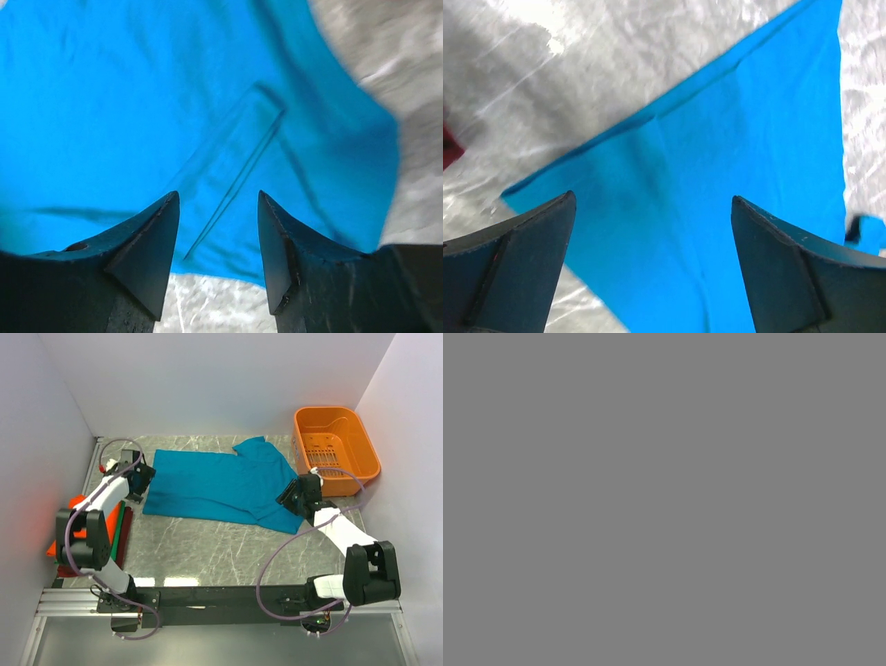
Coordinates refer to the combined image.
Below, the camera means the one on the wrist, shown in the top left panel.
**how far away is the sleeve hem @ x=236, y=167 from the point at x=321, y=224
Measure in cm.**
Approx. 7.7 cm.

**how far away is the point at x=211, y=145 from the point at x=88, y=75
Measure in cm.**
Approx. 15.9 cm.

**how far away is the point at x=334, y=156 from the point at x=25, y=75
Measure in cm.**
Approx. 36.7 cm.

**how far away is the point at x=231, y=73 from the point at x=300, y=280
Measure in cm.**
Approx. 17.3 cm.

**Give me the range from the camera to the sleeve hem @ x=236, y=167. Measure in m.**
Approx. 0.220 m.

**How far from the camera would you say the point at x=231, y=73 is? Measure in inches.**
Approx. 8.1 in.

